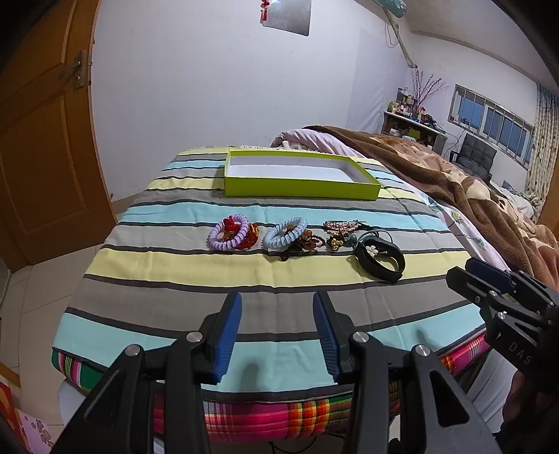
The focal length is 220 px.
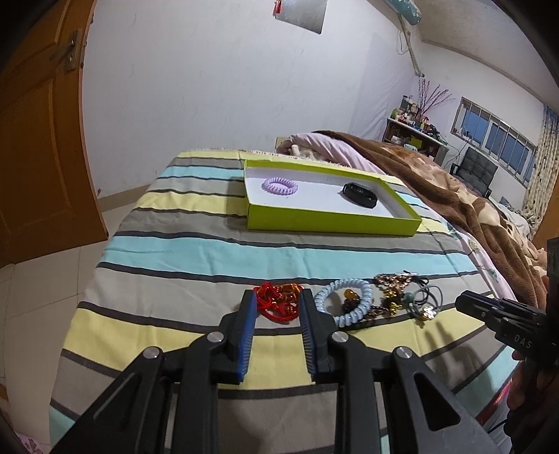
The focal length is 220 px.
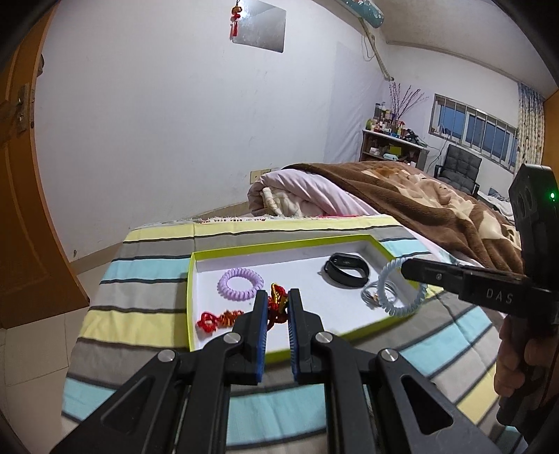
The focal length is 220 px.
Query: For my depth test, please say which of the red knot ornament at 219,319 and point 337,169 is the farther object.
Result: point 337,169
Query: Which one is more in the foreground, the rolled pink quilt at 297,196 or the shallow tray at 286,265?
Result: shallow tray
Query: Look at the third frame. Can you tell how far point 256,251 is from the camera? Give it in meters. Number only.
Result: 0.292
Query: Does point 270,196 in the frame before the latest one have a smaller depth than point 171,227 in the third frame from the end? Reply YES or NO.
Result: NO.
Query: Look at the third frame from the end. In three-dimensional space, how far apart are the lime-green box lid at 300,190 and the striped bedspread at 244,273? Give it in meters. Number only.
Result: 0.184
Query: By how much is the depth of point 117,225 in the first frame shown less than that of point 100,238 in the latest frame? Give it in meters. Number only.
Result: 0.664
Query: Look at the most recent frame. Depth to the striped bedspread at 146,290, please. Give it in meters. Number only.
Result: 0.239
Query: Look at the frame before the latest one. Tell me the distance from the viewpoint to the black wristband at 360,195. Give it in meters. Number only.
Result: 0.344
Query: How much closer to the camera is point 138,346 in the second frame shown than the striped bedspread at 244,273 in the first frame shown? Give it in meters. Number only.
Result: 0.092
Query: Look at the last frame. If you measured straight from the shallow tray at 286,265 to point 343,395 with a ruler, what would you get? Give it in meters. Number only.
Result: 0.257
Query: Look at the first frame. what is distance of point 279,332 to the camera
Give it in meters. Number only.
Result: 0.168
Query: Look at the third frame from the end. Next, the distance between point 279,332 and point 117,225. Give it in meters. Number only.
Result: 0.269
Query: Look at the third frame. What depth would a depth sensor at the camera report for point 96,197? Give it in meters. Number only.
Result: 0.814
